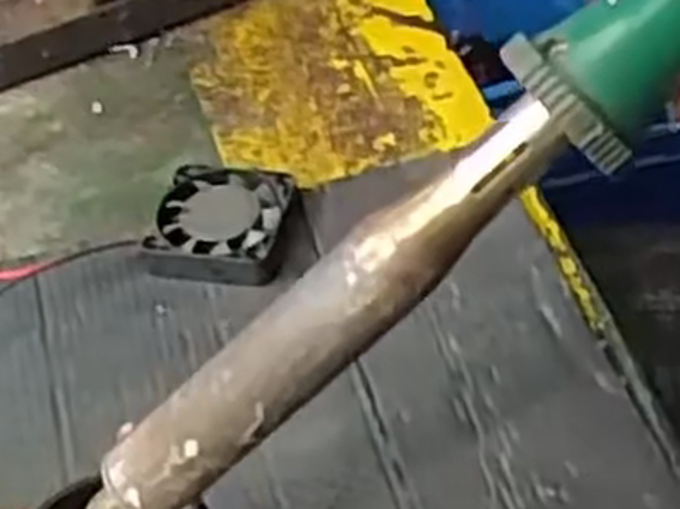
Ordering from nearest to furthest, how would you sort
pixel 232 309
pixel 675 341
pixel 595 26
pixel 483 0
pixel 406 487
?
pixel 595 26 < pixel 406 487 < pixel 232 309 < pixel 675 341 < pixel 483 0

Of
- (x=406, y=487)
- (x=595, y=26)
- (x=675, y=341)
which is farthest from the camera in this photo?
(x=675, y=341)

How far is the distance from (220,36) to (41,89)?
0.221 feet

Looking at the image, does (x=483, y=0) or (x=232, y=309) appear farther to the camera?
(x=483, y=0)

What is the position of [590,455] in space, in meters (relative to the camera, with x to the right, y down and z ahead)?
(0.064, 0.051, 0.320)

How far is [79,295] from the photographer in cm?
37.2

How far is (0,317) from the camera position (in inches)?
14.51

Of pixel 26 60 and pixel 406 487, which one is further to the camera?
pixel 26 60

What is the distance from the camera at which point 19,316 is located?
36.9cm

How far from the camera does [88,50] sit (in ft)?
1.490

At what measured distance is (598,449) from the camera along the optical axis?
0.320m

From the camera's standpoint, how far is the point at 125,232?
1.279ft

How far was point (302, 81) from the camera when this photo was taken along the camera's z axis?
1.430 ft

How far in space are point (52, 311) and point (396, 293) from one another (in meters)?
0.157

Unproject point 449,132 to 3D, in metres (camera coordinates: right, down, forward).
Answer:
(0.036, -0.040, 0.409)

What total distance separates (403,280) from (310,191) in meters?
0.158

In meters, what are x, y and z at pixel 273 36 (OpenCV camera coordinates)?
(-0.025, -0.080, 0.453)

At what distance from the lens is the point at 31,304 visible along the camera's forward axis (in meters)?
0.371

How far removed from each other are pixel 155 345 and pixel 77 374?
2.3 centimetres

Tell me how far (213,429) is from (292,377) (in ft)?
0.065

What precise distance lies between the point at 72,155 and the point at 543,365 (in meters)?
0.181

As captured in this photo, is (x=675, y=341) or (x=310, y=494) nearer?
(x=310, y=494)

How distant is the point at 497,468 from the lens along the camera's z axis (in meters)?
0.320
